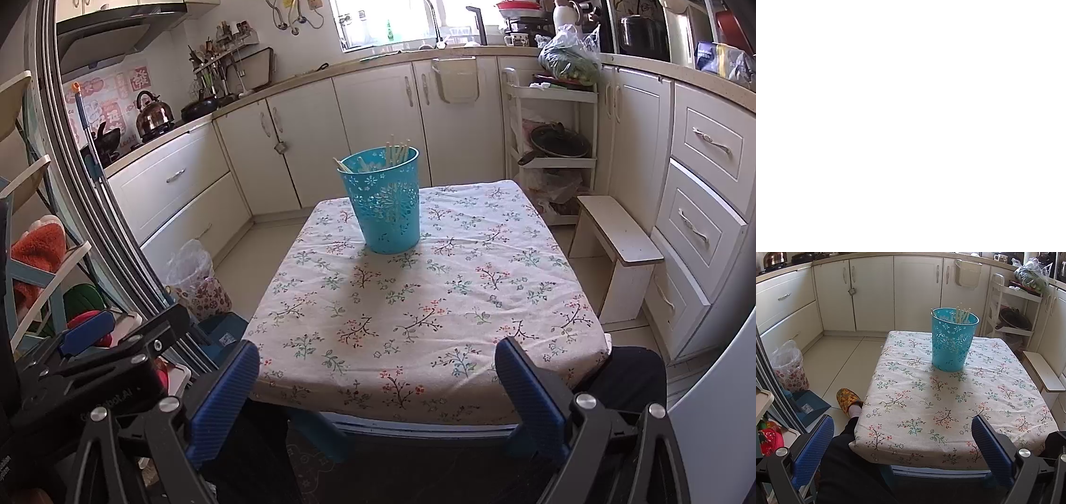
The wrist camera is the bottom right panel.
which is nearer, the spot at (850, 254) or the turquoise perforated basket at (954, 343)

the turquoise perforated basket at (954, 343)

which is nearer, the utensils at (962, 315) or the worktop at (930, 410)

the worktop

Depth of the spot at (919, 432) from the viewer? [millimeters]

336 millimeters

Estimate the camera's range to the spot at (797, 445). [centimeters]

7.3 centimeters

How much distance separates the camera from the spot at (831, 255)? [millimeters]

1206 millimeters

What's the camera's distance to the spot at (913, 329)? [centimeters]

142.7 centimeters

